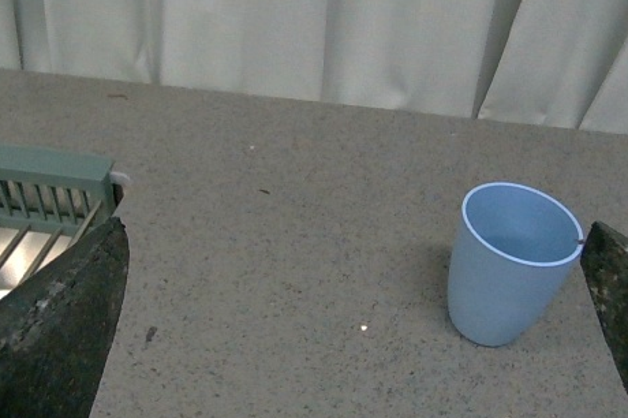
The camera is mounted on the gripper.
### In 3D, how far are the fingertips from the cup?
About 0.347 m.

